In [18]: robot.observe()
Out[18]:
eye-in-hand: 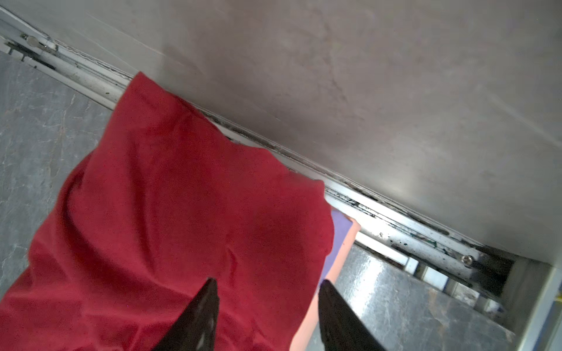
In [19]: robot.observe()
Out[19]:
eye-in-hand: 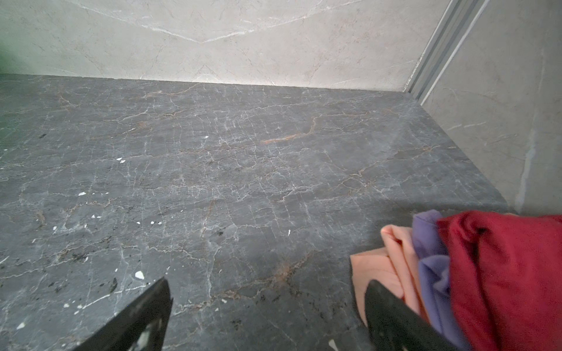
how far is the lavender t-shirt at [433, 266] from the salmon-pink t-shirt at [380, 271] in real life Approx. 0.034 m
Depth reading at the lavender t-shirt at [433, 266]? Approx. 0.126 m
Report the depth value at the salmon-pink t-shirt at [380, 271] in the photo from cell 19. Approx. 0.149 m
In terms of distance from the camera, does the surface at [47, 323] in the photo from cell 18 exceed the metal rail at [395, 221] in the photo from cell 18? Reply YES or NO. NO
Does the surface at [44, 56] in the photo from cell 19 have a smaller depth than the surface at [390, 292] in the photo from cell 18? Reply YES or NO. NO
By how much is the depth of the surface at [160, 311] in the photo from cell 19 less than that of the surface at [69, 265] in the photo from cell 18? 0.035 m
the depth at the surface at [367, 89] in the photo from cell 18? Approx. 0.080 m
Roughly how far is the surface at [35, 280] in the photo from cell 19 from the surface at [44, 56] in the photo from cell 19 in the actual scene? Approx. 0.457 m
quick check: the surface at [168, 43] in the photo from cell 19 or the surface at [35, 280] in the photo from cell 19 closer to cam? The surface at [35, 280] in the photo from cell 19
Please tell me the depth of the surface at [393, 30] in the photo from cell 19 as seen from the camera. Approx. 0.361 m
